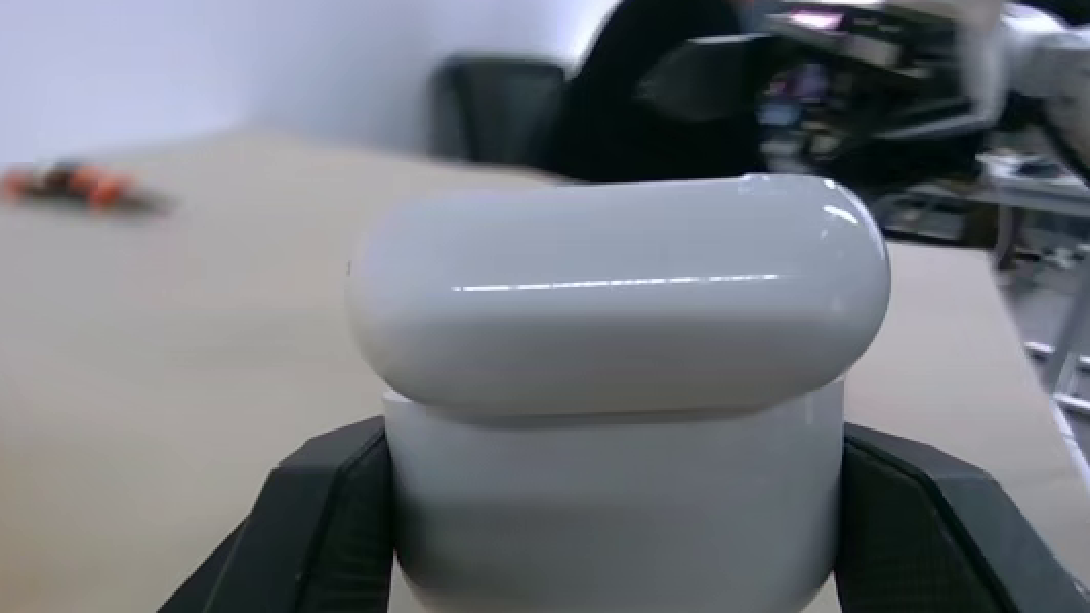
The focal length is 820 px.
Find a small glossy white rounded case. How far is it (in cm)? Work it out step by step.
Location: (617, 404)
Edges: (385, 423), (841, 403)
Span in pixels = sqrt((841 - 385)^2 + (423 - 403)^2) = 456 px
Physical span: about 4.8 cm
Distance = focal length * physical span / span in pixels = 820 * 4.8 / 456 = 8.6 cm
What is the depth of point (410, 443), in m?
0.086
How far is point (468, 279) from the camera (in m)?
0.075
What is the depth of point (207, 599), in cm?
6.5
